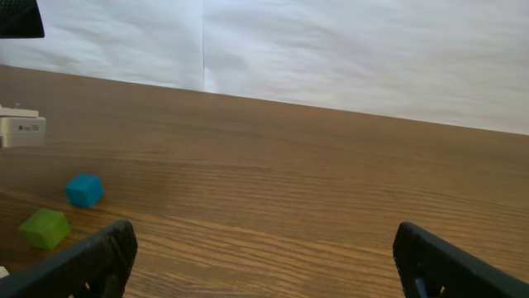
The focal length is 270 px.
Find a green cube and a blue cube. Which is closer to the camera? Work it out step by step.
Green cube: at (45, 228), depth: about 25.7 cm
Blue cube: at (85, 191), depth: about 31.2 cm
Depths: 25.7 < 31.2
Closer: green cube
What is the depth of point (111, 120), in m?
0.500
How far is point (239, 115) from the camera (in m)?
0.558
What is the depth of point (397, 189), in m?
0.397
